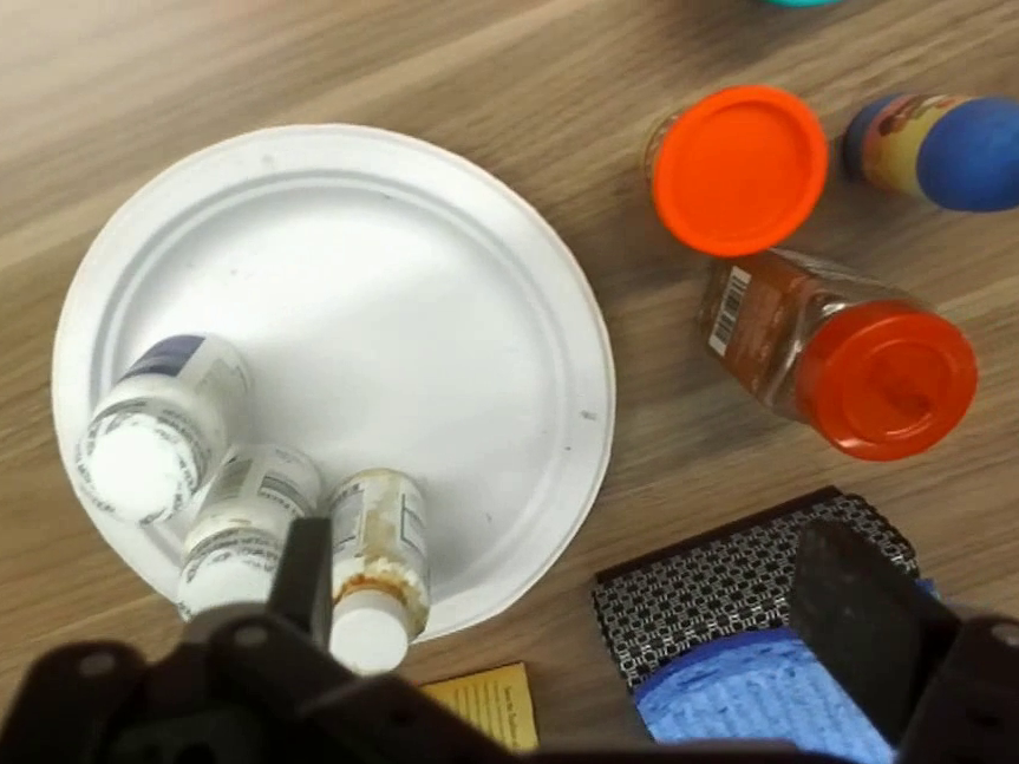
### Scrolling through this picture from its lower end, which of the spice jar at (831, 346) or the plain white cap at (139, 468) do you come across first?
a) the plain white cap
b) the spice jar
a

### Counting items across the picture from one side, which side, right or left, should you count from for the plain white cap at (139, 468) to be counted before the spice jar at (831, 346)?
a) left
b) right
a

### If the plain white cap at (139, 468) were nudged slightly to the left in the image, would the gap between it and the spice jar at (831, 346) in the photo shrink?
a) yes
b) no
b

